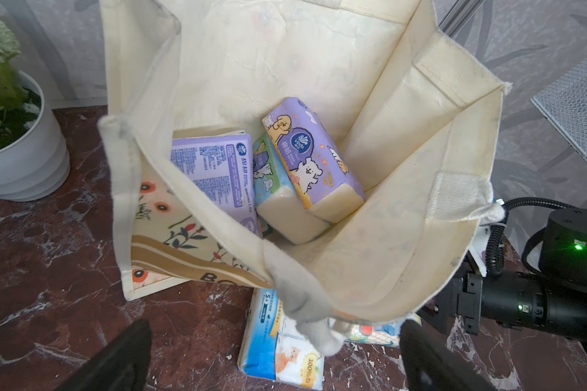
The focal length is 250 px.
To increase the distance from the blue-white pack at 277,353, which vertical direction in the image should the gripper take?
up
As the frame is displayed, does the blue-white pack at 277,353 sit down or up from the green-blue pack at 269,182?
down
